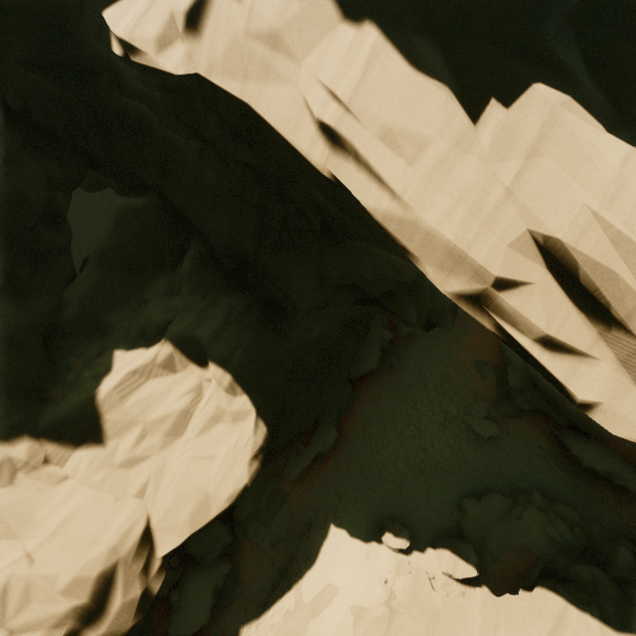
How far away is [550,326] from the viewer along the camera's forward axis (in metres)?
5.29

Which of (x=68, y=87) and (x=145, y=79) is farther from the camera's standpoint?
(x=68, y=87)

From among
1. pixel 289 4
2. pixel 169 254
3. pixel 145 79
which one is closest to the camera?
pixel 289 4

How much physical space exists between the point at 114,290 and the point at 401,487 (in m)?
15.7

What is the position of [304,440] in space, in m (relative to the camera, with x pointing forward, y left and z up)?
(15.80, 0.67, -6.10)

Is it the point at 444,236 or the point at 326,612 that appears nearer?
the point at 444,236

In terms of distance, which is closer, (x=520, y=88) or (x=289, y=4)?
(x=520, y=88)

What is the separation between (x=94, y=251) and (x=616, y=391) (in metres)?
14.4

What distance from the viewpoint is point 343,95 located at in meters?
5.67

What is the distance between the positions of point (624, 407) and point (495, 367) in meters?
16.3

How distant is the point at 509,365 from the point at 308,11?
20.6 meters

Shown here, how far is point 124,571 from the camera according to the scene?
940 cm

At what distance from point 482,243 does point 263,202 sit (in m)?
7.44

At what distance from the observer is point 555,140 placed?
4957 mm

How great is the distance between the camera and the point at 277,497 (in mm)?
14633

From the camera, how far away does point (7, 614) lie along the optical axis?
7.54 metres

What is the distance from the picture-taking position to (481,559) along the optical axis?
14.1m

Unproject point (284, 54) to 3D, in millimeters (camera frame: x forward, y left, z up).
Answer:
(6129, 642, 5085)

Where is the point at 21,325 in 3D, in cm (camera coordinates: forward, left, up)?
(968, 903, -23)

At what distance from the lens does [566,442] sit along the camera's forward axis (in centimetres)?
1816

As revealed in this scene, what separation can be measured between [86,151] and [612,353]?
16966 millimetres

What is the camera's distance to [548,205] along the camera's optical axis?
16.3ft

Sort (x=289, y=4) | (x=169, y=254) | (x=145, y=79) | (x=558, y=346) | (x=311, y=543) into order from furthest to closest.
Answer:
(x=311, y=543), (x=169, y=254), (x=145, y=79), (x=289, y=4), (x=558, y=346)
